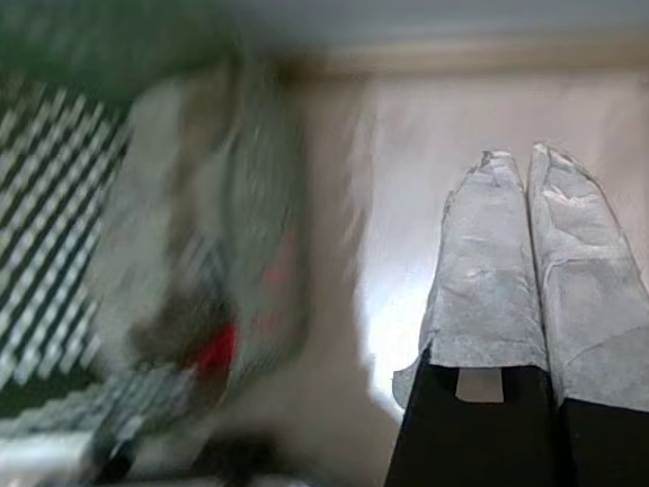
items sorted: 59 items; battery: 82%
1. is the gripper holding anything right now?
no, there's nothing visible between its fingers.
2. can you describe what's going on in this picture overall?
it's a blurry close view past a gripper with two black fingers whose ends are wrapped in wrinkled grey material. on the left there's a blurred greyish-green and brown shape with a bit of red, next to a patterned area of light and dark marks. behind the gripper is a pale surface with a bright glare on it.
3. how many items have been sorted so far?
59 items have been sorted so far.
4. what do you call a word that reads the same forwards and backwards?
a palindrome
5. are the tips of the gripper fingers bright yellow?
no, they're grey
6. does the point at pixel x=20, y=244 sit further than 110 centimeters away from the lens
No
7. What distance separates the point at pixel x=20, y=244 from the surface at x=82, y=449? Use a full sentence.
The point at pixel x=20, y=244 and the surface at x=82, y=449 are 21.4 centimeters apart.
